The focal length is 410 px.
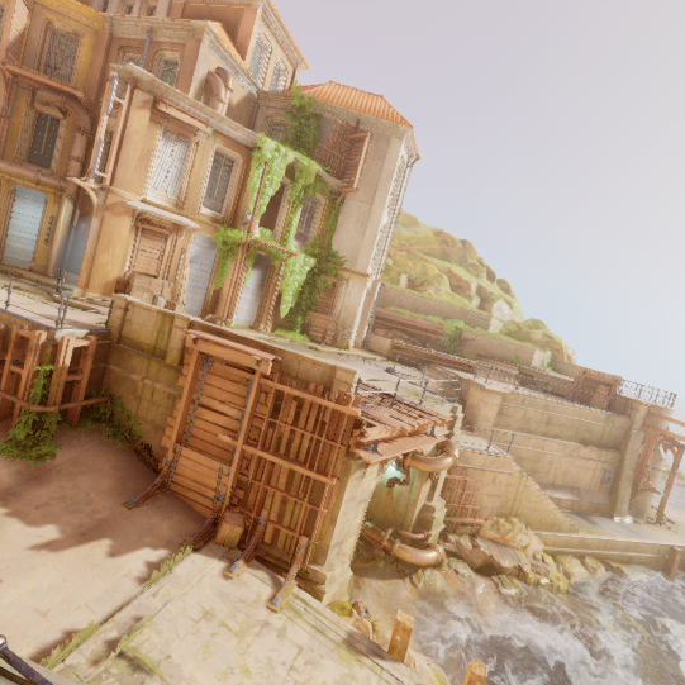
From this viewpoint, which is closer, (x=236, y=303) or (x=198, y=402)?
(x=198, y=402)

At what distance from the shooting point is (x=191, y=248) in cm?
1842

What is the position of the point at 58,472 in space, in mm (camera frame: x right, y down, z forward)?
(-7300, 3332, 10622)

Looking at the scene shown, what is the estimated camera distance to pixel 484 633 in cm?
1440

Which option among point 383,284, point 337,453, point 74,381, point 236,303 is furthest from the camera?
point 383,284

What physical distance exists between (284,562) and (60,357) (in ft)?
26.4

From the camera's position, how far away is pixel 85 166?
20.1 metres

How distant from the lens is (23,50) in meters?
18.5

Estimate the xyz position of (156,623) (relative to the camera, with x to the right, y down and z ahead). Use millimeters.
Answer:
(-3596, 5417, 8065)

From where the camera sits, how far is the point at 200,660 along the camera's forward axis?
7.78 meters

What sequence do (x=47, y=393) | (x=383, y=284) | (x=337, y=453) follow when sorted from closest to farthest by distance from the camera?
(x=337, y=453)
(x=47, y=393)
(x=383, y=284)

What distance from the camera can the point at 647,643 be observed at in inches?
647

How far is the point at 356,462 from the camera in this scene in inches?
410

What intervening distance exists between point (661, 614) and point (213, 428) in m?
23.5

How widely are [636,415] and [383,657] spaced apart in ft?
72.9

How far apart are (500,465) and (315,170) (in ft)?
55.2

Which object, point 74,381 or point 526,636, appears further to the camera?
point 526,636

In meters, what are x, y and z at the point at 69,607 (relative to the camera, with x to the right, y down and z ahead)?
(-5.05, 4.87, 7.70)

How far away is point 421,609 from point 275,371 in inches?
396

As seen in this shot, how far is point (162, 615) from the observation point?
825cm

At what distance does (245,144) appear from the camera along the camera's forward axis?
60.5ft

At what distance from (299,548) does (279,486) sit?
5.24 feet

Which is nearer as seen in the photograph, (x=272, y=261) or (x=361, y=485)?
(x=361, y=485)
